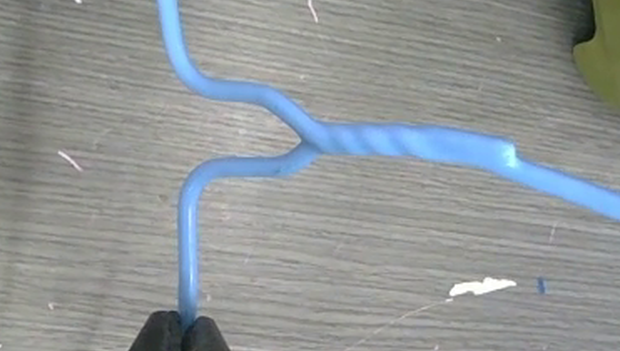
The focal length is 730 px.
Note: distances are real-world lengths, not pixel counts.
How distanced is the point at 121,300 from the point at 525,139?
16.4 centimetres

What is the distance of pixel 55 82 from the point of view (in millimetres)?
225

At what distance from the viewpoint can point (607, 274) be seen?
0.32 meters

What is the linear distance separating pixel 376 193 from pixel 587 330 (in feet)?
0.40

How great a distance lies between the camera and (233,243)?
25.9 centimetres

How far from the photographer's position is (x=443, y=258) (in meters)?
0.29

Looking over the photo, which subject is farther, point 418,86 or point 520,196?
point 520,196

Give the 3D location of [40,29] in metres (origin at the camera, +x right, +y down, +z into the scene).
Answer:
(-0.084, -0.046, 0.221)

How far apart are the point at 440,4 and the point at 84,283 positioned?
158mm

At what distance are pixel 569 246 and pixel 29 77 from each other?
221 mm

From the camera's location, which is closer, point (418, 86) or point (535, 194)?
point (418, 86)

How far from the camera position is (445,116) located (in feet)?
0.92

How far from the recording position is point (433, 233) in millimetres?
288

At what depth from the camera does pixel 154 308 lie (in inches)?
9.96

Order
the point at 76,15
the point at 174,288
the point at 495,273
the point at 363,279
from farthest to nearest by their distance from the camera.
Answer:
the point at 495,273
the point at 363,279
the point at 174,288
the point at 76,15

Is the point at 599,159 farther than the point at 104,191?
Yes

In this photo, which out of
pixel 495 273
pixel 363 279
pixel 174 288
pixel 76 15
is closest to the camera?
pixel 76 15

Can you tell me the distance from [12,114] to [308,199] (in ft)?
0.35

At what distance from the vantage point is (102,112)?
0.764ft

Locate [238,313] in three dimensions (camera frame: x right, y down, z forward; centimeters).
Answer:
(-2.7, 5.1, 26.5)

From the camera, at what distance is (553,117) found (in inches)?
11.64

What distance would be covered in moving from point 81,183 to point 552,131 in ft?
0.59

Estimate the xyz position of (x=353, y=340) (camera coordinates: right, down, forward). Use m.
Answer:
(0.016, 0.065, 0.285)
